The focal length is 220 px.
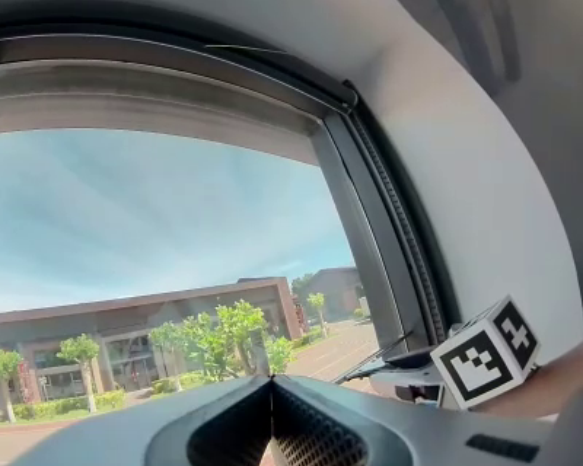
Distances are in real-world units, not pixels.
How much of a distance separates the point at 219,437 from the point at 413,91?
0.704 metres

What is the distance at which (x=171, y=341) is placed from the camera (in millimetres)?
293

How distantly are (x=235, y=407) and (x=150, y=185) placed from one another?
15.76 inches

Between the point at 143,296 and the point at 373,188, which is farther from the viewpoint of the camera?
the point at 373,188

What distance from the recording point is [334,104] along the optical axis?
52.5 cm

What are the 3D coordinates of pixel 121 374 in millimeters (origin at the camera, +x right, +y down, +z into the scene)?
(-258, 210, 232)

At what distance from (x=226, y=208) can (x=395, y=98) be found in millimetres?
513

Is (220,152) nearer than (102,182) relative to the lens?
No

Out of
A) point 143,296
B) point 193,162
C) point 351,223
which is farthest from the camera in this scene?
point 351,223

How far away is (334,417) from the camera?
0.059 m

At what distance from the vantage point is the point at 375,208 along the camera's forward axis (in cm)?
50.6

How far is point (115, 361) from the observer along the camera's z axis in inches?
9.27

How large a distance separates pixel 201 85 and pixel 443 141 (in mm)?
544

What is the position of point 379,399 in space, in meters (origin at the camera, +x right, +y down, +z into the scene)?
(0.036, 0.063, 0.069)

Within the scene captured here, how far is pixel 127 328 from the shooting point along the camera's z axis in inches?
10.36

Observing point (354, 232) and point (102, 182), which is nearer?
point (102, 182)

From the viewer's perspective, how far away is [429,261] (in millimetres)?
444

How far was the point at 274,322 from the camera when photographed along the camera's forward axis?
1.324 feet

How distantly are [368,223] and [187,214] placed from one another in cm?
39.5

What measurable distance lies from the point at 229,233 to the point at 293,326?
22.9 centimetres

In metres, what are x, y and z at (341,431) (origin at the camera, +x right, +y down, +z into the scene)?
(0.019, 0.064, 0.054)

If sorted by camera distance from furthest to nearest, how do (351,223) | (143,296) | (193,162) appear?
(351,223), (193,162), (143,296)

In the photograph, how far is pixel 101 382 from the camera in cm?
21.1
